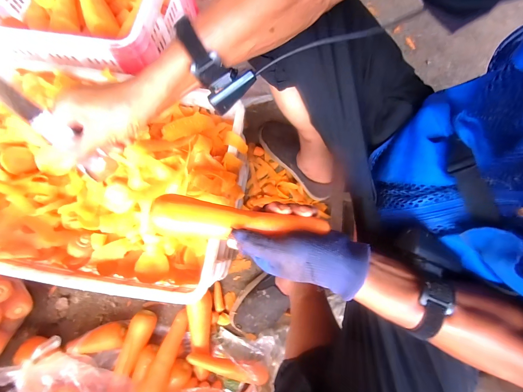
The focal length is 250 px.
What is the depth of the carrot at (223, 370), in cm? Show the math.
Endpoints: (187, 360), (269, 374)
Actual size ≈ 18.8 cm
Size in the image = √((269 - 187)² + (374 - 360)²) = 83 px
Distance = focal length · actual size / size in the image = 250 · 18.8 / 83 = 56.6 cm
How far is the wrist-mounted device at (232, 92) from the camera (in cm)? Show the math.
Endpoints: (212, 106), (256, 77)
Actual size ≈ 6.9 cm
Size in the image = √((256 - 212)² + (106 - 77)²) = 53 px
Distance = focal length · actual size / size in the image = 250 · 6.9 / 53 = 32.5 cm
